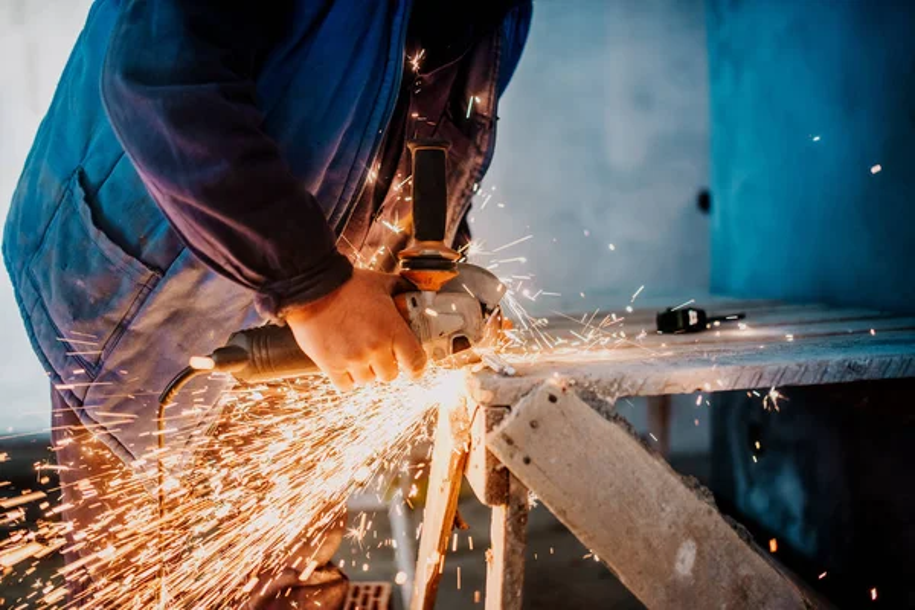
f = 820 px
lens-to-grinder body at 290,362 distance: 30.8 in
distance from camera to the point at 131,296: 33.5 in
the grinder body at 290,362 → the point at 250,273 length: 4.6 in
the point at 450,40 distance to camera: 36.6 in
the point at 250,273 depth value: 27.5 in
